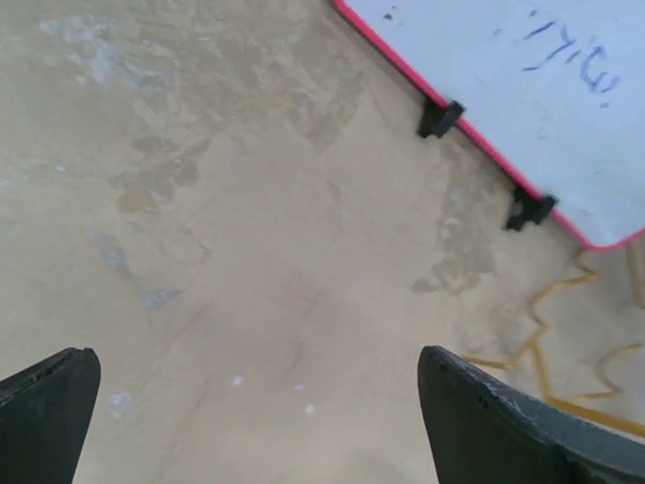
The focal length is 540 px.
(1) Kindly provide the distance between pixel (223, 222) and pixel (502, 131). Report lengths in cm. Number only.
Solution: 26.5
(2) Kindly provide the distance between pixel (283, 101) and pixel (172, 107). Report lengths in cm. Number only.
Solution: 8.5
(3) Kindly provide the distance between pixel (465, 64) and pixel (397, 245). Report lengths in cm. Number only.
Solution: 15.2
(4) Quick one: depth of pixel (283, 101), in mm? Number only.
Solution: 389
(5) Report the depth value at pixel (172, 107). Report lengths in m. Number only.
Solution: 0.340
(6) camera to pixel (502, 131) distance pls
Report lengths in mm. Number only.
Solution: 482
